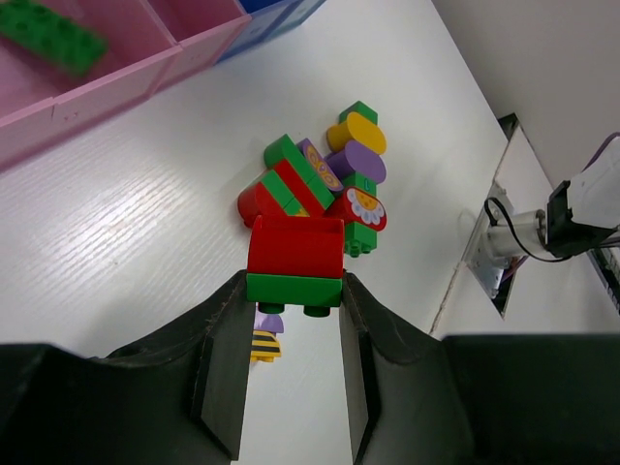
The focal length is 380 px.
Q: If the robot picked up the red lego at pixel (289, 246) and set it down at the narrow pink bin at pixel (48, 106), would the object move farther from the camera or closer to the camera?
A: Farther.
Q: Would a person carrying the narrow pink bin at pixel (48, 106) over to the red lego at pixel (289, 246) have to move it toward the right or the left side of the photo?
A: Right.
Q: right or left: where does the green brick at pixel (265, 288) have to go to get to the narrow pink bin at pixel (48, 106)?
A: Left.
